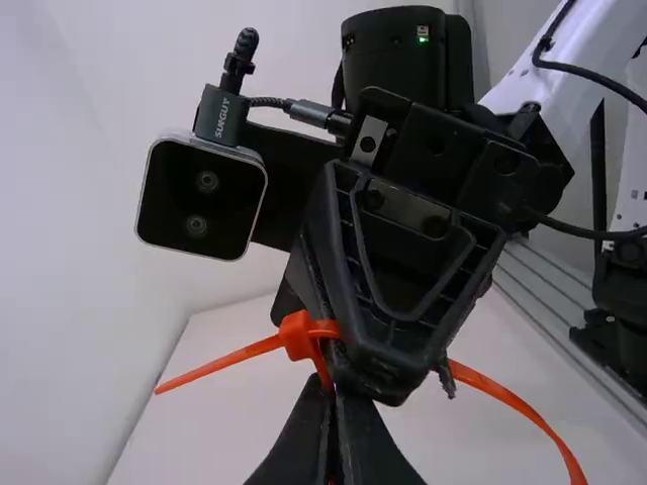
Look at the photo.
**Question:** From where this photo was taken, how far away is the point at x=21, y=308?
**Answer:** Approx. 52.0cm

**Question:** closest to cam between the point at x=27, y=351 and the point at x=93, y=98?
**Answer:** The point at x=27, y=351

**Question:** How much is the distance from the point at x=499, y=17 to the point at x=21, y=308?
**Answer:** Approx. 96.9cm

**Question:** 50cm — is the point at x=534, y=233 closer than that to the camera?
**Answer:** No

